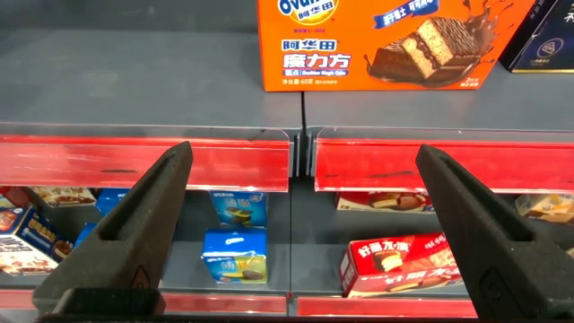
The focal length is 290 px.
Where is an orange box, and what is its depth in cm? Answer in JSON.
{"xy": [372, 45], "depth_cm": 20.5}
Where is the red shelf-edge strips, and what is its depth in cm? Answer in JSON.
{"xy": [215, 161], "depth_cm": 21.5}
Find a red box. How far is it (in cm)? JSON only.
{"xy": [404, 264], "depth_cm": 45.3}
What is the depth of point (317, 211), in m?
0.619
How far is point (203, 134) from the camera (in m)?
0.212
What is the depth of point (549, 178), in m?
0.216
